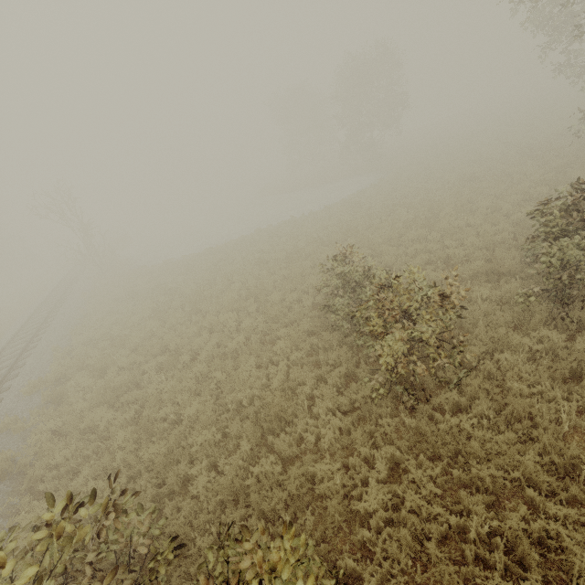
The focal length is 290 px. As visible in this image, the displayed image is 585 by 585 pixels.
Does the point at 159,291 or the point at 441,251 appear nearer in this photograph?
the point at 441,251

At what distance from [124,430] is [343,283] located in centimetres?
722

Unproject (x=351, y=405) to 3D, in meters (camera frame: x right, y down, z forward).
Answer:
(1.34, 2.56, 6.63)

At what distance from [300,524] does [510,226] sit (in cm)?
1241

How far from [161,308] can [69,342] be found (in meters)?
4.89

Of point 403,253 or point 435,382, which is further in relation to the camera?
point 403,253

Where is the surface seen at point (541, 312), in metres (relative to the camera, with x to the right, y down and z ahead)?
(5.71, 0.45, 6.71)

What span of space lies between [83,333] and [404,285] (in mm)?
15426

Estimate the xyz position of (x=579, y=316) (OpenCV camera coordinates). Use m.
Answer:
(6.42, 0.54, 6.54)

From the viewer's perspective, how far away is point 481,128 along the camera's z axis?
32.2 meters

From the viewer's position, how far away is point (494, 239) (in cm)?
1044

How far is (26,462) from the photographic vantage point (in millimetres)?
7820

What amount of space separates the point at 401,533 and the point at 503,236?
10088 mm

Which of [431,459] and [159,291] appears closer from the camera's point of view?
[431,459]

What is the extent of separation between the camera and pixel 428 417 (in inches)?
233

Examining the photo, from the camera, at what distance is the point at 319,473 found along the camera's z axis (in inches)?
203

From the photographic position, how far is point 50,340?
15602 mm

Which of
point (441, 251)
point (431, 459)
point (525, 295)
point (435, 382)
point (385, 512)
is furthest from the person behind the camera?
point (441, 251)

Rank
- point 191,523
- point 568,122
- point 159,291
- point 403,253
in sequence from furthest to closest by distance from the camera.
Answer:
point 568,122, point 159,291, point 403,253, point 191,523
